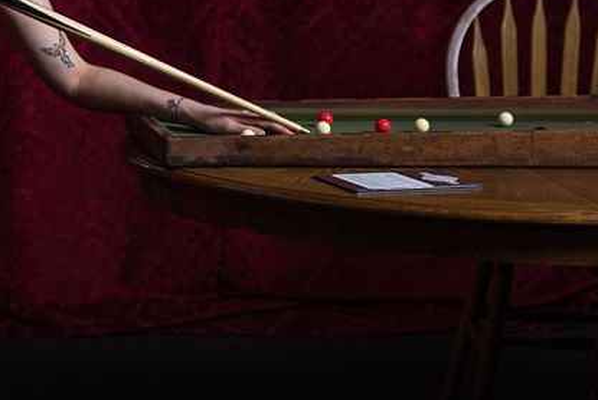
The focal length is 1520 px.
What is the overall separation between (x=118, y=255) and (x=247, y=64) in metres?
0.62

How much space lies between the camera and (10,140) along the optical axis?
395cm

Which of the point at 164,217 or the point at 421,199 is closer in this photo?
the point at 421,199

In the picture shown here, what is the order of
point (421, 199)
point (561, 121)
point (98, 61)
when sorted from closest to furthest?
point (421, 199)
point (561, 121)
point (98, 61)

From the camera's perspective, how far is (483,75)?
343cm

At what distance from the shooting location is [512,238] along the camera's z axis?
1.89 meters

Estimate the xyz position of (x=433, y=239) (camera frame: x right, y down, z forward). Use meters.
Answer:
(0.16, 0.05, 1.90)

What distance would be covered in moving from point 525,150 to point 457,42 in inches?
47.4

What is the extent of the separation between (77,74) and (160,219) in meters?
1.60

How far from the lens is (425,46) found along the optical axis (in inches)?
163

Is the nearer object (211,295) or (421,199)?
(421,199)

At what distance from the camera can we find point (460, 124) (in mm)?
2541

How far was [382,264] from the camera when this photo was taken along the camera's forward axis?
4.19 metres

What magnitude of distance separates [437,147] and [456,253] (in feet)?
1.05

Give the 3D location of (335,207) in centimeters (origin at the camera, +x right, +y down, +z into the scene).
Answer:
(4, 1, 191)

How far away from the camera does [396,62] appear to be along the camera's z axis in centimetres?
414

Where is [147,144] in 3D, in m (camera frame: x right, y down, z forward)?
(-0.23, -0.08, 2.27)

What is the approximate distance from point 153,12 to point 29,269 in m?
0.76

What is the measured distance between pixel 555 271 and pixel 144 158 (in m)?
2.27

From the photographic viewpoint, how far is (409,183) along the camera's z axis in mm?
2024

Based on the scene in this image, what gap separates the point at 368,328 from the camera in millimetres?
4115

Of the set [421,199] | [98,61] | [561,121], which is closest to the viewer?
[421,199]
